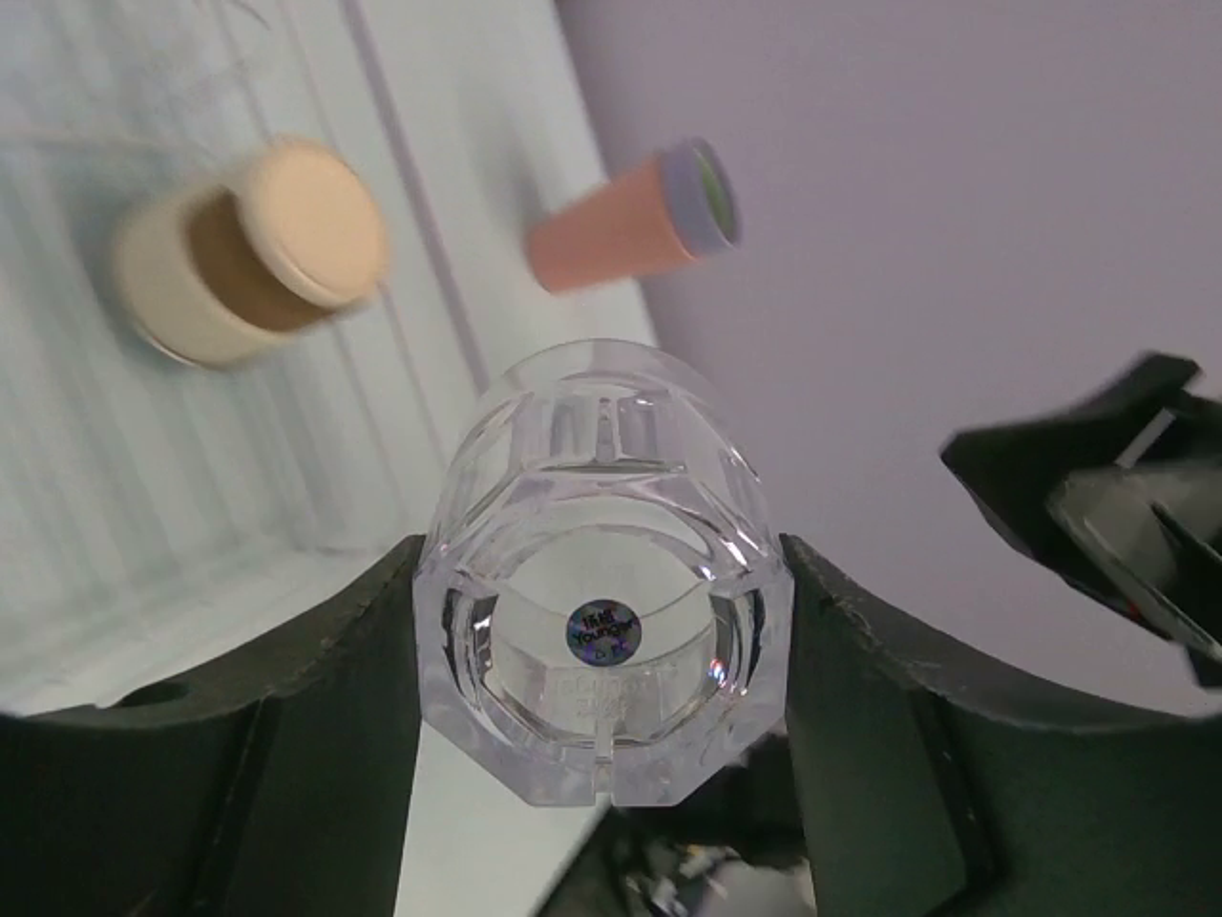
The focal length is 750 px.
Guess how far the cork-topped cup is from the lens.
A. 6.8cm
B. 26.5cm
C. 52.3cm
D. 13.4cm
B. 26.5cm
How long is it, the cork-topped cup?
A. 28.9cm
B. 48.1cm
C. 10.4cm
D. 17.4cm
C. 10.4cm
